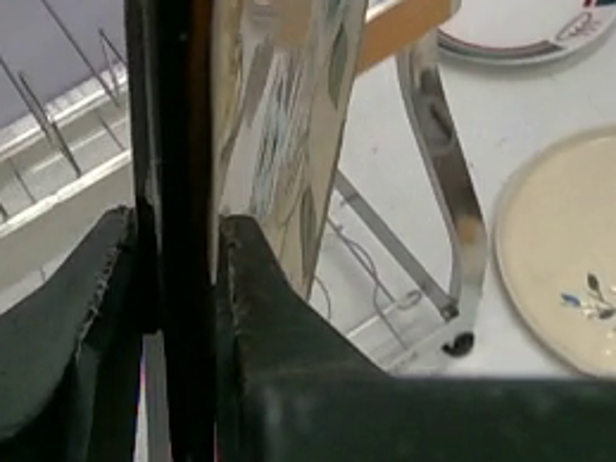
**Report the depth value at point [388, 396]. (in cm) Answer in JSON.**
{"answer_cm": 3.6}

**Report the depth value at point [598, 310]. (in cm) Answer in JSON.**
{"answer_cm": 65.7}

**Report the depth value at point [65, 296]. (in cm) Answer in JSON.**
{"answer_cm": 10.4}

